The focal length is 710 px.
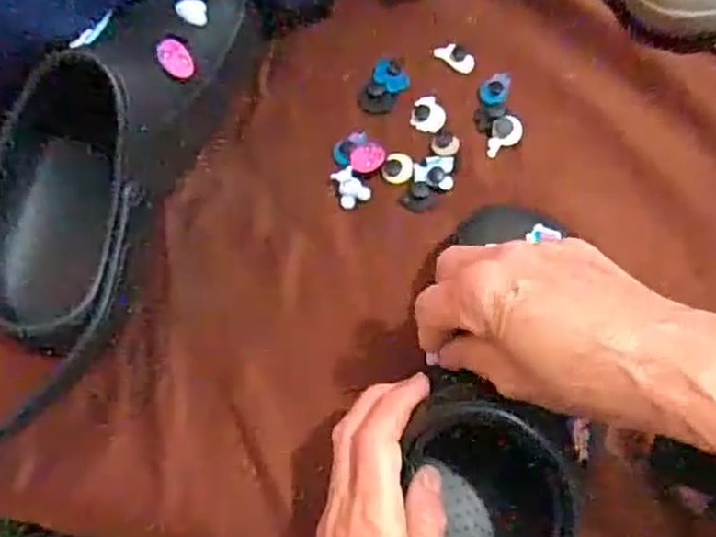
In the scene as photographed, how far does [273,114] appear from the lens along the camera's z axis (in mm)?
505

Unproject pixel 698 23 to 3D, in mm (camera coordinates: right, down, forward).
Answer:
(220, -155, 445)

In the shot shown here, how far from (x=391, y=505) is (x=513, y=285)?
0.379 ft

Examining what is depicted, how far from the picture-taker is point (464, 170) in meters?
0.471

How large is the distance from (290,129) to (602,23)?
235 mm

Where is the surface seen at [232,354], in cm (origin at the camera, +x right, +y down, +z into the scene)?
(-7.5, 5.6, 44.5)

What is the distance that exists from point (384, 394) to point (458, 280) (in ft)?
0.260

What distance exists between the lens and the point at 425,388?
33.6 centimetres

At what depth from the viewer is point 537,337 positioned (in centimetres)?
26.5

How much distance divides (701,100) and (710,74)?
23mm

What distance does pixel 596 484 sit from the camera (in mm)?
379

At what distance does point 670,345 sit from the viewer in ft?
0.808

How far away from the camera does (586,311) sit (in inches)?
10.34

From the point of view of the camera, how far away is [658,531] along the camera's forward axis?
0.367 metres

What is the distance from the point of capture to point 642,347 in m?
0.248

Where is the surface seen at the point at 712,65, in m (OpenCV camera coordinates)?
(0.250, -0.139, 0.481)
